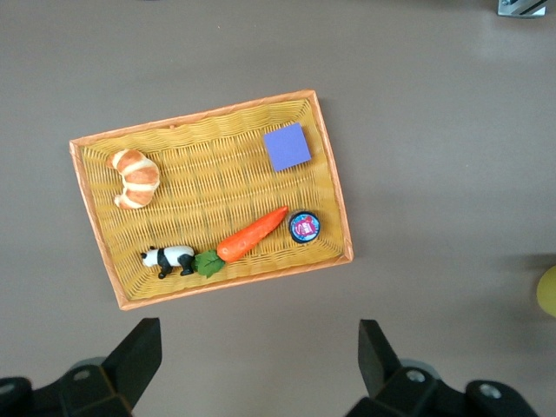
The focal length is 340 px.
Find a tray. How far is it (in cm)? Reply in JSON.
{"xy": [218, 178], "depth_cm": 59.3}
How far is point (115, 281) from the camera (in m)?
0.546
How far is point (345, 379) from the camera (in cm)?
63.1
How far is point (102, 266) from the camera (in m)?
0.601
